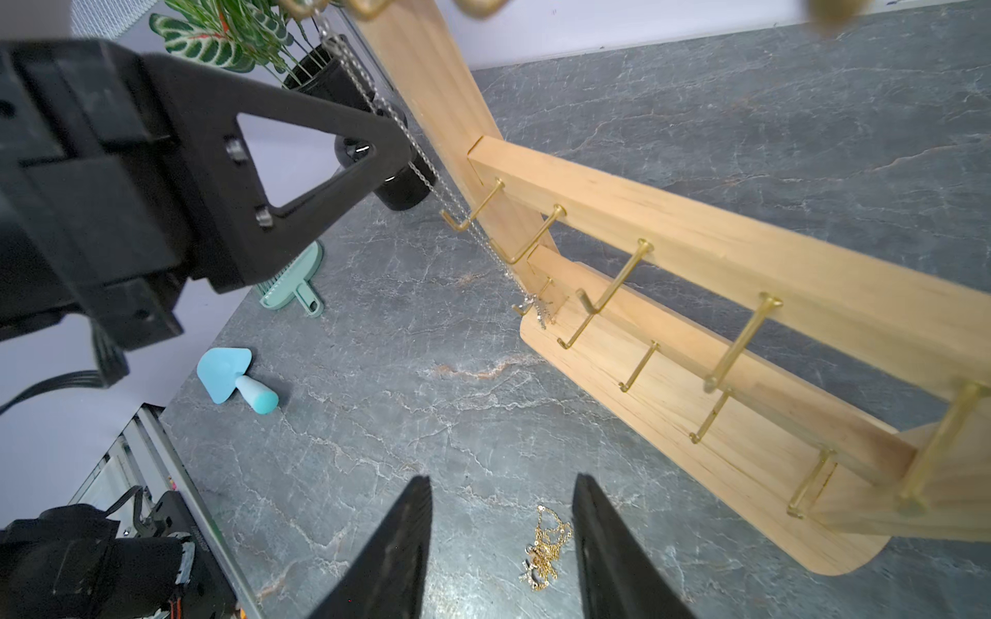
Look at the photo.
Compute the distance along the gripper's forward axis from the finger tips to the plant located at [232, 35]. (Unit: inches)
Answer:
13.2 in
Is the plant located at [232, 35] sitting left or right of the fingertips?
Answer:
left
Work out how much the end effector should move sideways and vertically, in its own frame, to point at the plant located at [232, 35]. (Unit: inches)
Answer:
left: 10.1 in, up: 6.0 in
